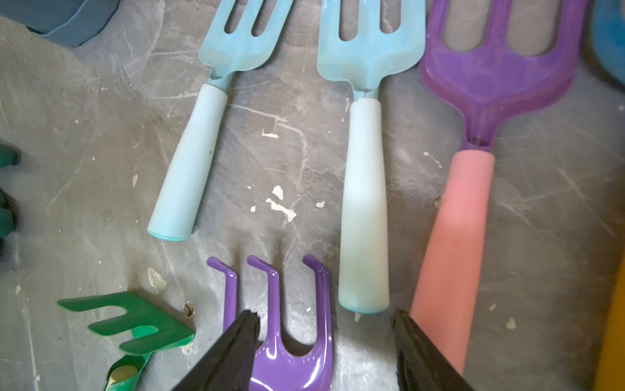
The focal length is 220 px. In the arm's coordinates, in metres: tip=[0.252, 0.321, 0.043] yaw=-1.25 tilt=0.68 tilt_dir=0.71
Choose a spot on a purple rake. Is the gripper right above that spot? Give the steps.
Purple rake: pixel (287, 366)
Spot straight below the gripper: (337, 299)
Error right in the image ≈ -0.030 m
Error up in the image ≈ -0.036 m
Image right, in the arm's axes = (cos(yaw), sin(yaw)) = (cos(-1.25), sin(-1.25)) = (0.315, -0.949)
Image up, in the arm's axes = (-sin(yaw), cos(yaw)) = (0.949, 0.315)
Move = error right × image right + error up × image up = -0.030 × (0.315, -0.949) + (-0.036) × (0.949, 0.315) = (-0.044, 0.017) m
Target = tip + move = (0.252, 0.321) + (-0.044, 0.017) = (0.208, 0.338) m
Distance to move = √((-0.044)² + 0.017²) = 0.047 m
Lined up (within 0.02 m)? 0.047 ≥ 0.02, so no
